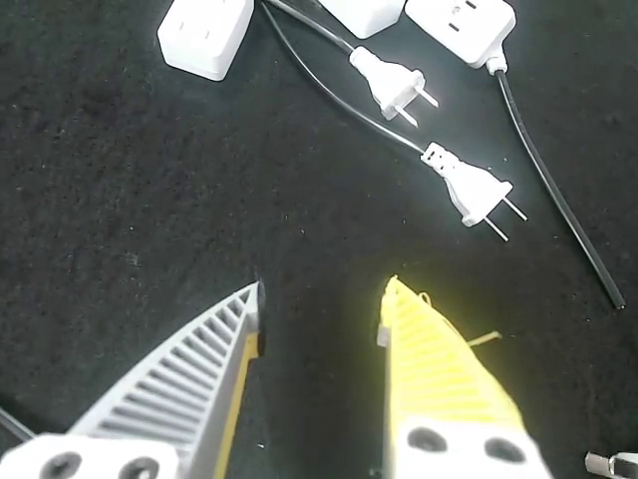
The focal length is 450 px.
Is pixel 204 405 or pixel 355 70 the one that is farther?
pixel 355 70

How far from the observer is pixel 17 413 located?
0.147 meters

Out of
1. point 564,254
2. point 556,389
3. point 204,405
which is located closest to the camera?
point 204,405

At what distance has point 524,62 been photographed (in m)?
0.242

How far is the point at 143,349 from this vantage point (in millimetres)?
160

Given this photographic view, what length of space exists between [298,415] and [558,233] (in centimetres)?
13.9

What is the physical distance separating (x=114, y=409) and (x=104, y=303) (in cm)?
9.6

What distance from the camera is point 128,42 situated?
21.0cm

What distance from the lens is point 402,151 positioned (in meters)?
0.208

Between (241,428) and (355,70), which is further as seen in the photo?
(355,70)

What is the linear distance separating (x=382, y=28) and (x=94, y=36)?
13.9 cm

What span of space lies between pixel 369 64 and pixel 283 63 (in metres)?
0.041

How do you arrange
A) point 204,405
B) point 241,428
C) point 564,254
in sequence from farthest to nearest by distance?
point 564,254 → point 241,428 → point 204,405

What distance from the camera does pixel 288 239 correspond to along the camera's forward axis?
0.184 meters

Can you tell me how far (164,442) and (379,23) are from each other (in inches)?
8.52

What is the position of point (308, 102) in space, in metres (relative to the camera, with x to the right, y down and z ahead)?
(0.001, -0.061, 0.211)

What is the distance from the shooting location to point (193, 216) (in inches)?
7.16

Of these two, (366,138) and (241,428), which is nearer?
(241,428)

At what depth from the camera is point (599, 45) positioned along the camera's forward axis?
25.6cm

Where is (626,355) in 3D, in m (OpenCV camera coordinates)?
(0.130, 0.050, 0.185)

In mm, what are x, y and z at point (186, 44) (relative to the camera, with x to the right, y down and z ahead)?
(-51, -80, 194)

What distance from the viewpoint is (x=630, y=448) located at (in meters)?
0.170

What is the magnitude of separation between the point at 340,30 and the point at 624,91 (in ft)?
0.515
